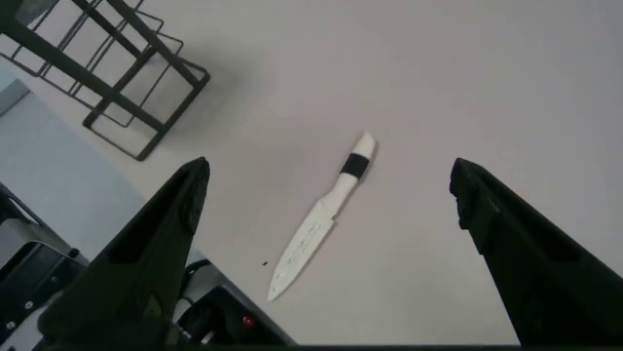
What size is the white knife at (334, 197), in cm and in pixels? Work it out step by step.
Physical size ≈ 20.3 cm
Opposite edges: (267, 296), (374, 140)
Apparent size = √((374 − 267)² + (296 − 140)²) = 189 px
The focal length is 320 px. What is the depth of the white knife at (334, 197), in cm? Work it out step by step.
Depth = focal length × physical size ÷ apparent size = 320 × 20.3 ÷ 189 = 34.4 cm
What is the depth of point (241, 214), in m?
0.37
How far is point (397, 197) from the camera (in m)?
0.34
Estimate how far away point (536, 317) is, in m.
0.07
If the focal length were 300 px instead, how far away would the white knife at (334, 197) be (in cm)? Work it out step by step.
Depth = focal length × physical size ÷ apparent size = 300 × 20.3 ÷ 189 = 32.2 cm
